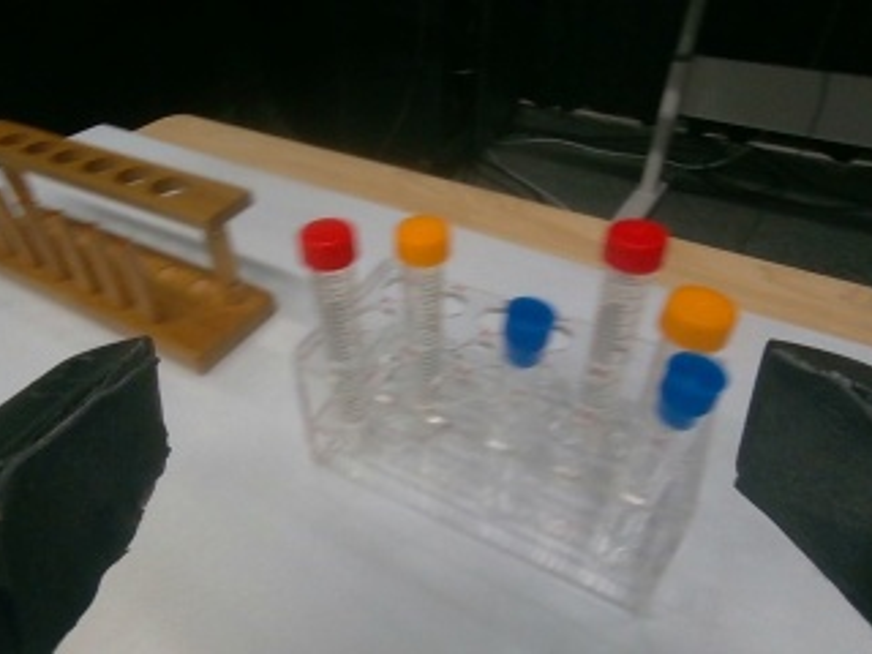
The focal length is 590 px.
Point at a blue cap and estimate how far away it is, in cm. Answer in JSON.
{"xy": [527, 328], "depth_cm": 18.3}
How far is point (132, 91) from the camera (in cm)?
133.5
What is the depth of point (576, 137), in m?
1.98
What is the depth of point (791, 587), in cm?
23.3
